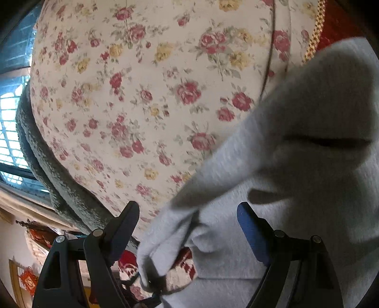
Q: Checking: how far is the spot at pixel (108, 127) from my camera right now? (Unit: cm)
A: 20.8cm
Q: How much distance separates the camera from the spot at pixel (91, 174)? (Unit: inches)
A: 11.6in
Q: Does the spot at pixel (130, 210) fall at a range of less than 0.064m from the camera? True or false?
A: False
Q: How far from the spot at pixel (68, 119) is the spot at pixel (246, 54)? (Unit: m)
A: 0.308m
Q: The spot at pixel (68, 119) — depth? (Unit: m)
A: 0.207m
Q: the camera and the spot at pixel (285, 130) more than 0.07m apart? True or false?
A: True
